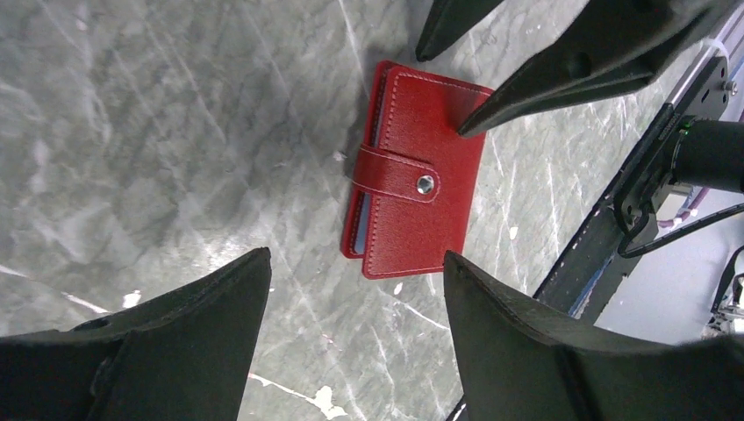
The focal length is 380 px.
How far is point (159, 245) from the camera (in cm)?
15.9
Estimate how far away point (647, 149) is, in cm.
35.9
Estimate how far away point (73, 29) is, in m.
0.126
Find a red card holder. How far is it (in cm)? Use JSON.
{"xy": [414, 177], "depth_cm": 18.7}
